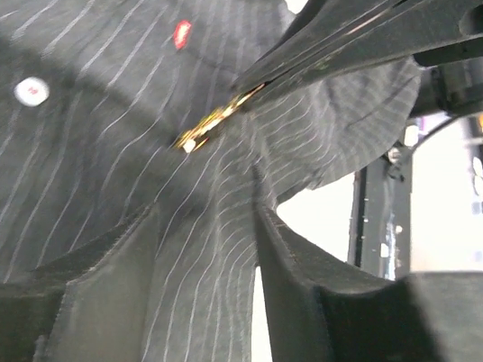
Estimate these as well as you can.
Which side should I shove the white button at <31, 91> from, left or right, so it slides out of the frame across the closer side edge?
Right
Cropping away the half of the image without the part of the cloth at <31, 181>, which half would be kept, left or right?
Left
